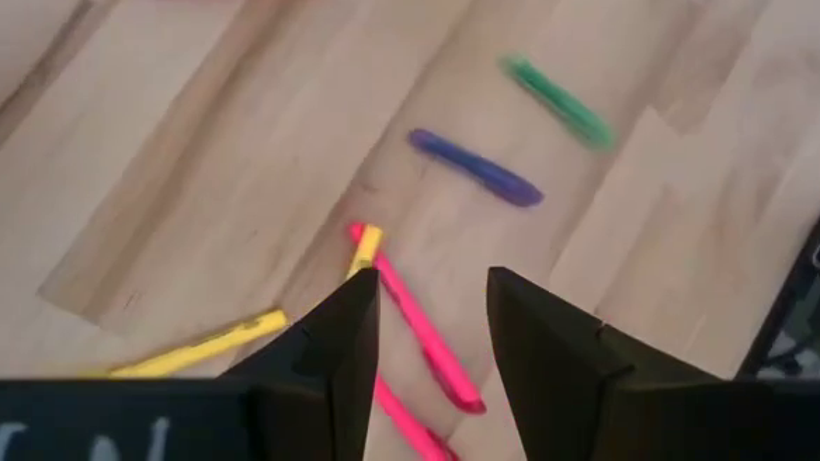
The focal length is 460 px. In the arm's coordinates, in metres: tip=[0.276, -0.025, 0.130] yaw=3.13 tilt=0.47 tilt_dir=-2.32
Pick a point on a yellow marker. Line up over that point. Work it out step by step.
Yellow marker: pixel (249, 329)
Where the gripper would land: (330, 245)
Offset right in the picture ~ -0.043 m
Offset up in the picture ~ -0.041 m
Picture right, in the arm's axes = (cos(yaw), sin(yaw)) = (cos(3.13), sin(3.13)) = (-1.000, 0.012)
Picture up, in the arm's axes = (-sin(yaw), cos(yaw)) = (-0.012, -1.000)
Move = offset right * picture right + offset up * picture up = -0.043 * (-1.000, 0.012) + (-0.041) * (-0.012, -1.000) = (0.043, 0.040) m
Goal = tip + move = (0.276, -0.025) + (0.043, 0.040) = (0.319, 0.015) m
Distance to move = sqrt(0.043**2 + 0.040**2) = 0.059 m
Lined up before moving (within 0.02 m)? 0.059 >= 0.02, so no
